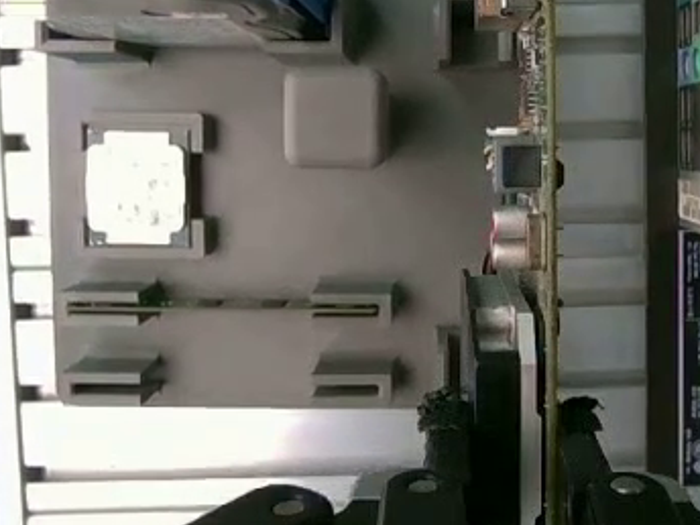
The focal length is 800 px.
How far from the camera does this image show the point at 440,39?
322mm

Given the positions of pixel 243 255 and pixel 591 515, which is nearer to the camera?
pixel 591 515

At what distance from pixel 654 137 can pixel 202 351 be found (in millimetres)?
231

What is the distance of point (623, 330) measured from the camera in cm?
37.3

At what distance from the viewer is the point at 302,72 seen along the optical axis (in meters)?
0.230

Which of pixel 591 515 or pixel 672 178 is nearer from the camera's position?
pixel 591 515

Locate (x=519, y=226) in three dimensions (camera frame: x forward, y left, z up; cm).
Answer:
(15.1, -3.3, 0.7)

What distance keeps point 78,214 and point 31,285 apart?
47mm

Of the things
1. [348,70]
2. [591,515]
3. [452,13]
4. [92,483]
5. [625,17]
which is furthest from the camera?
[92,483]

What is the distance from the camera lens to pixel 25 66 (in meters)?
0.390

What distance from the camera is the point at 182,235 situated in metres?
0.372

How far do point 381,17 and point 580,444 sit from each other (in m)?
0.271

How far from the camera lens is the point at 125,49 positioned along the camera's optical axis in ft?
1.138

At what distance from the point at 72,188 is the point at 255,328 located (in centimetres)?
10.6

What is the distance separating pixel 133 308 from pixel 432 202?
139 millimetres

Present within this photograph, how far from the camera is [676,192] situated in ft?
1.125

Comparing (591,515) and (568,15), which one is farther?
(568,15)

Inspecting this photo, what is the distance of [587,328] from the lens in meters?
0.376

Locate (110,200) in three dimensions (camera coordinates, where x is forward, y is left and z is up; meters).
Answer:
(0.372, 0.105, 0.028)

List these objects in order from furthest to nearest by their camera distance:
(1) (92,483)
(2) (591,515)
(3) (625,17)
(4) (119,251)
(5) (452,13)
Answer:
1. (1) (92,483)
2. (4) (119,251)
3. (3) (625,17)
4. (5) (452,13)
5. (2) (591,515)

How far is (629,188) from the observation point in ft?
1.188

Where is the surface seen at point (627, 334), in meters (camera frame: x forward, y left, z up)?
(0.373, -0.132, -0.035)

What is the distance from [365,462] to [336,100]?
22.1 centimetres
